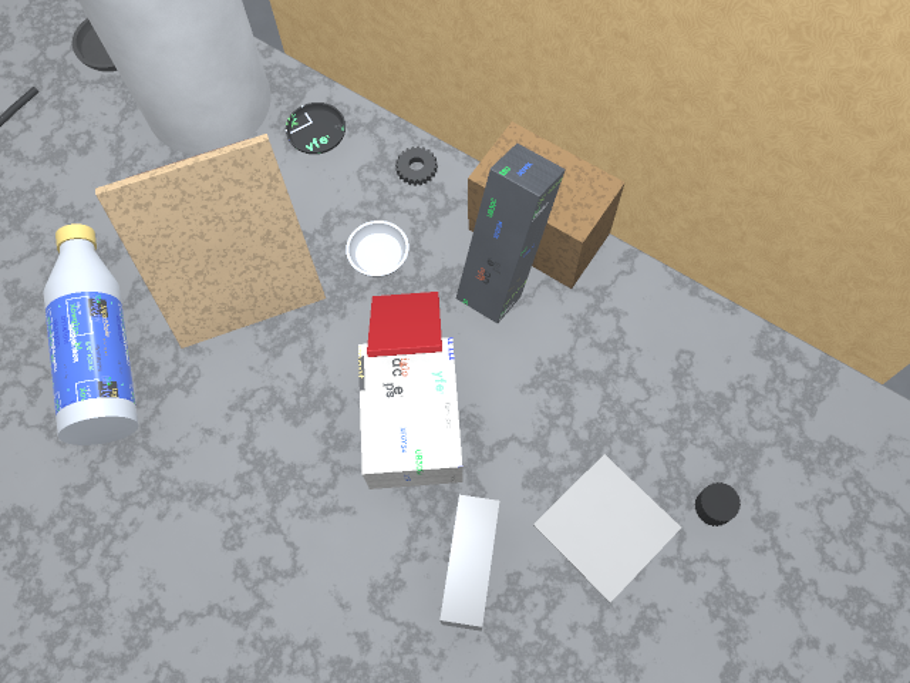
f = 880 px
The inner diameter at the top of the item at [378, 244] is 0.047 meters.
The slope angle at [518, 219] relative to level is 70°.
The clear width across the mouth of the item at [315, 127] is 0.050 meters.
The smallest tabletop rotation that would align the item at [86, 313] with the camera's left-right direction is 75°.
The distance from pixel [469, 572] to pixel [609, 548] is 0.109 meters.
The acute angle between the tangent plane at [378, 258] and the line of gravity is 90°.
